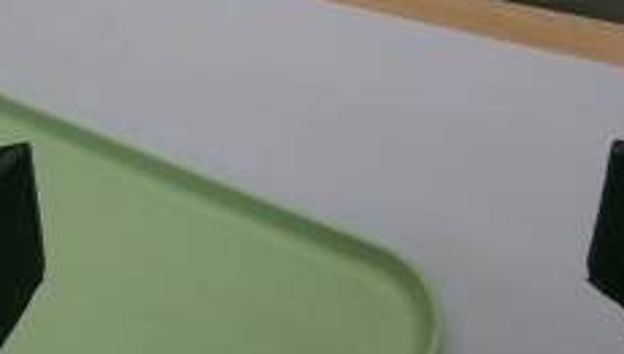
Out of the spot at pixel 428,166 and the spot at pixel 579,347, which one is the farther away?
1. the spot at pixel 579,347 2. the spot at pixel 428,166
2
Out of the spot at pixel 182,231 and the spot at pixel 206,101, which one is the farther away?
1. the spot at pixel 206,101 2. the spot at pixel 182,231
1
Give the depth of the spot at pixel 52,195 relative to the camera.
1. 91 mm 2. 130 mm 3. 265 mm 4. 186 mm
3
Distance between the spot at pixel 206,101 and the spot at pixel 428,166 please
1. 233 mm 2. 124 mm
2
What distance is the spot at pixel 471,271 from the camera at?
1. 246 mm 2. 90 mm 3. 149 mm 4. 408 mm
1
